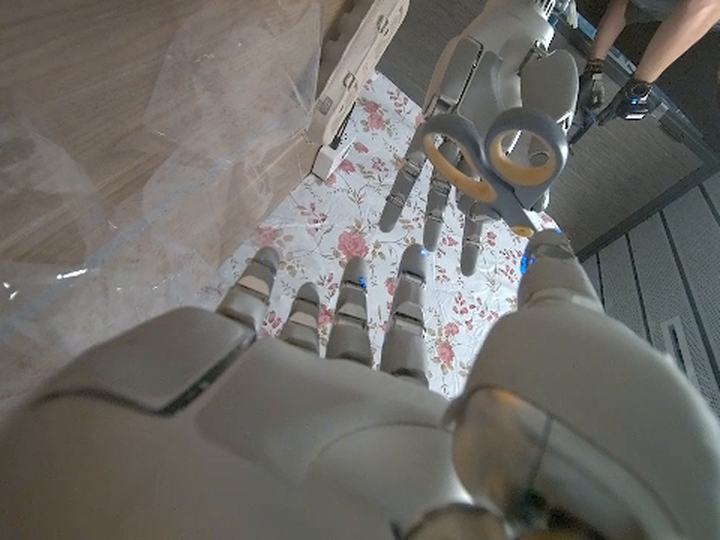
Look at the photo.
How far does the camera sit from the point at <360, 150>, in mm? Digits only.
1028

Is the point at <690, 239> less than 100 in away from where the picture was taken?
Yes.

